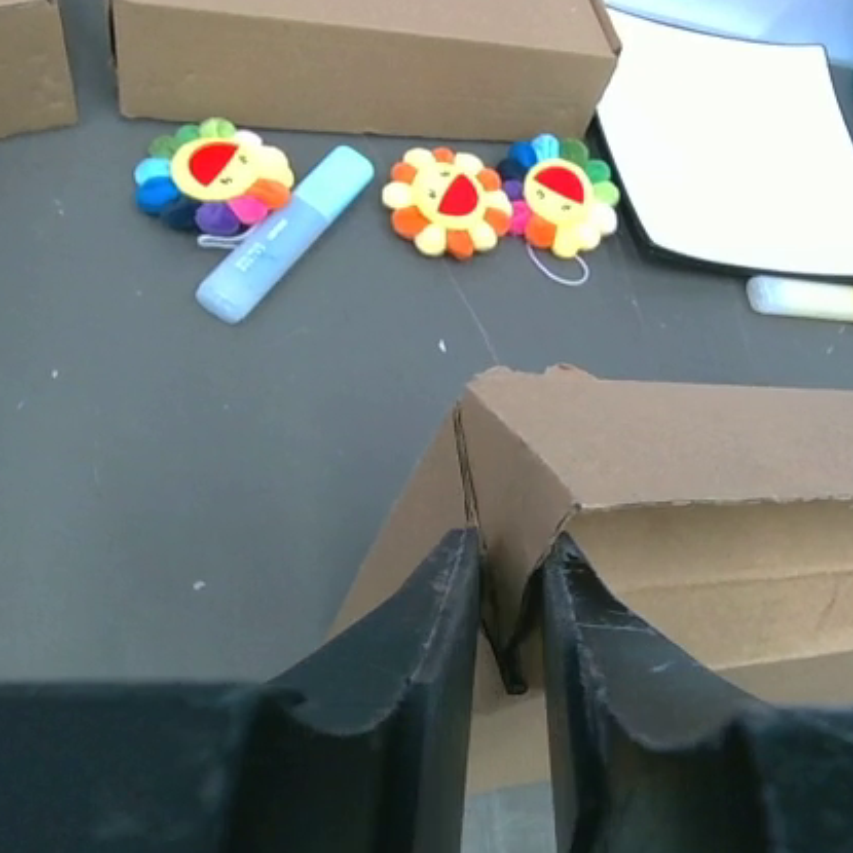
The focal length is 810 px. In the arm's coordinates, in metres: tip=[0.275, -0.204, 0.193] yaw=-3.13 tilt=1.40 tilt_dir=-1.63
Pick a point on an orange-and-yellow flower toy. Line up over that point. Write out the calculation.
Orange-and-yellow flower toy: pixel (451, 204)
Where the gripper would land: (504, 550)
Offset right in the picture ≈ 0.026 m, ignoring height (the point only appears left of the landing spot because of the viewpoint)
Offset up in the picture ≈ 0.253 m
Picture right, in the arm's axes = (cos(yaw), sin(yaw)) = (cos(-3.13), sin(-3.13)) = (-1.000, -0.012)
Picture up, in the arm's axes = (-sin(yaw), cos(yaw)) = (0.012, -1.000)
Move = offset right * picture right + offset up * picture up = 0.026 * (-1.000, -0.012) + 0.253 * (0.012, -1.000) = (-0.023, -0.253) m
Goal = tip + move = (0.275, -0.204) + (-0.023, -0.253) = (0.252, -0.457) m
Distance to move = sqrt((-0.023)^2 + (-0.253)^2) = 0.254 m
Lined up before the move (within 0.02 m)? 0.254 >= 0.02, so no
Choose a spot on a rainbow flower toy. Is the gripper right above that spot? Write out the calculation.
Rainbow flower toy: pixel (208, 177)
Where the gripper would land: (504, 550)
Offset right in the picture ≈ -0.089 m
Offset up in the picture ≈ 0.232 m
Picture right, in the arm's axes = (cos(yaw), sin(yaw)) = (cos(-3.13), sin(-3.13)) = (-1.000, -0.012)
Picture up, in the arm's axes = (-sin(yaw), cos(yaw)) = (0.012, -1.000)
Move = offset right * picture right + offset up * picture up = -0.089 * (-1.000, -0.012) + 0.232 * (0.012, -1.000) = (0.092, -0.231) m
Goal = tip + move = (0.275, -0.204) + (0.092, -0.231) = (0.367, -0.435) m
Distance to move = sqrt(0.092^2 + (-0.231)^2) = 0.249 m
Lined up (within 0.02 m)? 0.249 >= 0.02, so no
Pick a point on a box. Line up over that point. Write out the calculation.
Box: pixel (440, 46)
Where the gripper would land: (504, 550)
Offset right in the picture ≈ 0.007 m, ignoring height (the point only appears left of the landing spot because of the viewpoint)
Offset up in the picture ≈ 0.318 m
Picture right, in the arm's axes = (cos(yaw), sin(yaw)) = (cos(-3.13), sin(-3.13)) = (-1.000, -0.012)
Picture up, in the arm's axes = (-sin(yaw), cos(yaw)) = (0.012, -1.000)
Move = offset right * picture right + offset up * picture up = 0.007 * (-1.000, -0.012) + 0.318 * (0.012, -1.000) = (-0.003, -0.318) m
Goal = tip + move = (0.275, -0.204) + (-0.003, -0.318) = (0.272, -0.522) m
Distance to move = sqrt((-0.003)^2 + (-0.318)^2) = 0.318 m
Lined up before the move (within 0.02 m)? 0.318 >= 0.02, so no
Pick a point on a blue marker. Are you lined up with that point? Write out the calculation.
Blue marker: pixel (272, 245)
Where the gripper would land: (504, 550)
Offset right in the picture ≈ -0.057 m
Offset up in the picture ≈ 0.204 m
Picture right, in the arm's axes = (cos(yaw), sin(yaw)) = (cos(-3.13), sin(-3.13)) = (-1.000, -0.012)
Picture up, in the arm's axes = (-sin(yaw), cos(yaw)) = (0.012, -1.000)
Move = offset right * picture right + offset up * picture up = -0.057 * (-1.000, -0.012) + 0.204 * (0.012, -1.000) = (0.059, -0.203) m
Goal = tip + move = (0.275, -0.204) + (0.059, -0.203) = (0.334, -0.407) m
Distance to move = sqrt(0.059^2 + (-0.203)^2) = 0.211 m
Lined up (within 0.02 m)? 0.211 >= 0.02, so no
